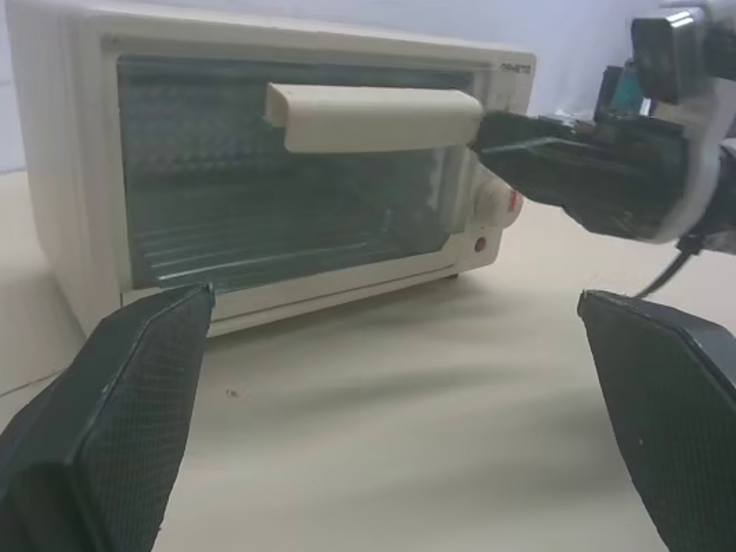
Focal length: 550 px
Query: Let me check the distance from the spot at column 487, row 227 to the spot at column 475, row 341. Give it in inches.
Result: 3.5
Query: Find the depth of the spot at column 487, row 227. Give it in inches.
Result: 15.9
Query: the depth at the spot at column 18, row 385 (inches)?
Result: 10.6
Query: Is the spot at column 87, row 406 further back in the scene than the spot at column 475, row 341? (yes/no)
Result: No.
Query: Report the point-to-point distance between the spot at column 144, row 334 and the spot at column 87, row 406. Give it in inches.
Result: 0.5
Query: What's the depth of the spot at column 144, row 334 in this frame (inches)?
Result: 2.8
Query: How do the spot at column 465, row 255 and the spot at column 644, row 325 compare, which is closer to the camera?
Result: spot at column 644, row 325
Query: How far is it from the spot at column 465, row 255 over to the spot at column 18, row 385 (inches)?
Result: 11.5
